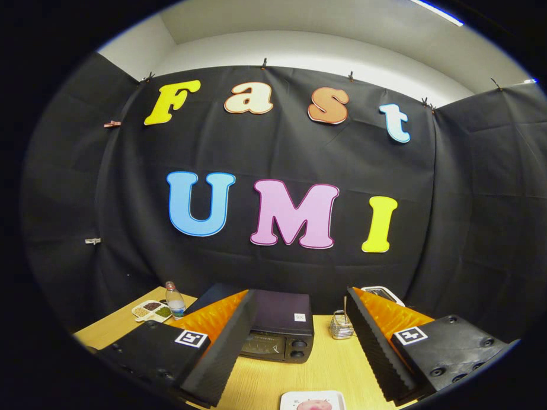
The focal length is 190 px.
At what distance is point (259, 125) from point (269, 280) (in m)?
0.788

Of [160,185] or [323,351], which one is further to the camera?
[160,185]

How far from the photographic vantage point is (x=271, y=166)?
0.808 m

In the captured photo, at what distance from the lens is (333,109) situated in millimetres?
807

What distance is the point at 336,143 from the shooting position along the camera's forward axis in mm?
811

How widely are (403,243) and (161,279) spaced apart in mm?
1250

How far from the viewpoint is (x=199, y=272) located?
80.3 cm

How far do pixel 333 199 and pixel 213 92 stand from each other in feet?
2.820

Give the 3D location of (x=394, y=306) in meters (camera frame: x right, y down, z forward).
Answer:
(0.075, 0.075, 0.091)

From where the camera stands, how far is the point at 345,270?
798 millimetres

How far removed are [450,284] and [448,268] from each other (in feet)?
0.369

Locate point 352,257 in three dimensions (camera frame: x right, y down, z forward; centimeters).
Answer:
(35.2, 27.5, 80.0)

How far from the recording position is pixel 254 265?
0.802 meters

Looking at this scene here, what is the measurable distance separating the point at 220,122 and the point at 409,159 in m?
0.964

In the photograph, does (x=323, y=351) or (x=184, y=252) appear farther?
(x=184, y=252)

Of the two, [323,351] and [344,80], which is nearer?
[323,351]

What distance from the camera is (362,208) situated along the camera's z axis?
804 mm

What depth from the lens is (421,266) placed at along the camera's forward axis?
80.4 centimetres

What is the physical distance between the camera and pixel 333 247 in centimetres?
80.0

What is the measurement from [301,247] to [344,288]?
1.059ft

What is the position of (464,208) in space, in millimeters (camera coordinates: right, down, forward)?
(1007, 10, 660)
